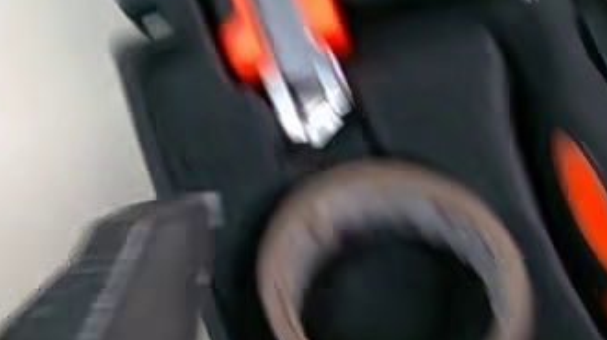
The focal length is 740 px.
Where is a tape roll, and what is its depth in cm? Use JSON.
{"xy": [392, 186], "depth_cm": 15.4}
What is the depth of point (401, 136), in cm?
16.3
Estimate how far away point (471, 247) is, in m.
0.15
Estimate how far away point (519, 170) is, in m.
0.16
